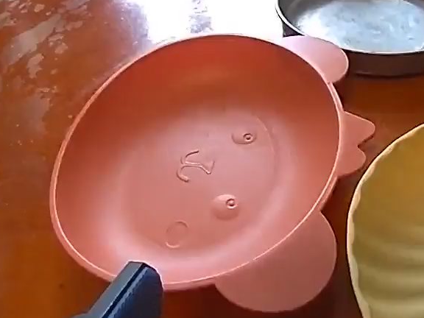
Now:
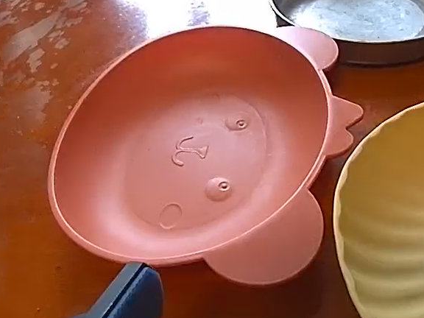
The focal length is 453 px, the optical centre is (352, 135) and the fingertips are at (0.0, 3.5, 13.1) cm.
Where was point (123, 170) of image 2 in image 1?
[127, 185]
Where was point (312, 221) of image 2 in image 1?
[325, 246]
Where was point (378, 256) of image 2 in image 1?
[392, 279]
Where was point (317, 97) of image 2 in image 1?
[327, 111]
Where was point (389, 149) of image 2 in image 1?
[403, 168]
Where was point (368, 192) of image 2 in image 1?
[382, 213]
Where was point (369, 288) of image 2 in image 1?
[383, 313]
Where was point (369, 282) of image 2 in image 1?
[382, 307]
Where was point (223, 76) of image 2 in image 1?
[230, 86]
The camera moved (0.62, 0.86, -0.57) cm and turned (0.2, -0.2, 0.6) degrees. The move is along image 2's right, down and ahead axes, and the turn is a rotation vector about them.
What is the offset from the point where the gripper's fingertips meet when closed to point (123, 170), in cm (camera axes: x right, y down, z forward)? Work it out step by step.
Same point in image 1: (127, 185)
Lens distortion: too large to triangulate
Depth by eye ≈ 20.4 cm
Right of the camera ≈ -11.3 cm
Down from the camera ≈ 1.7 cm
From the fingertips = (right, down, depth) - fingertips = (-11.3, 1.7, 20.4) - (0.0, 3.5, 13.1) = (-11.3, -1.8, 7.3) cm
Between the fingers? no
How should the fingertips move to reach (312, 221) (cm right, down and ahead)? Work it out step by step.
Same point in image 1: (325, 246)
Lens distortion: small
Without the rotation = (325, 246) rotated by (-0.2, 0.2, -0.6) degrees = (328, 248)
Parallax in y = 248 - 221 = 27 px
Pixels from centre = 248 - 135 = 113 px
Depth = (focal length · move down - pixels from centre · move ahead) / parallax = (453 · 0.86 - 113 · (-0.57)) / 27 = (389.58 - (-64.41)) / 27 = 453.99 / 27 = 16.8 cm
Right of the camera = (x - centre x) · depth / focal length = (312 - 352) · 16.8 / 453 = -1.5 cm
Down from the camera = (y - centre y) · depth / focal length = (221 - 135) · 16.8 / 453 = 3.2 cm
From the fingertips = (right, down, depth) - fingertips = (-1.5, 3.2, 16.8) - (0.0, 3.5, 13.1) = (-1.5, -0.3, 3.7) cm
Between the fingers? no
